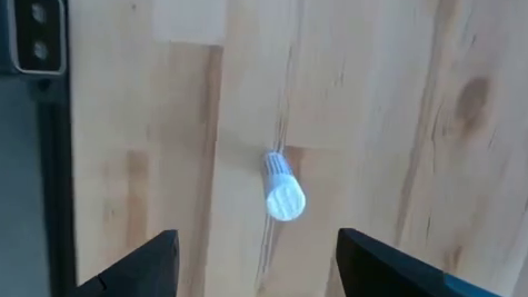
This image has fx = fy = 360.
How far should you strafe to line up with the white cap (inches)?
Right: 0.6 in.
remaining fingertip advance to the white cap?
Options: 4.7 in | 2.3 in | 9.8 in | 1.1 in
2.3 in
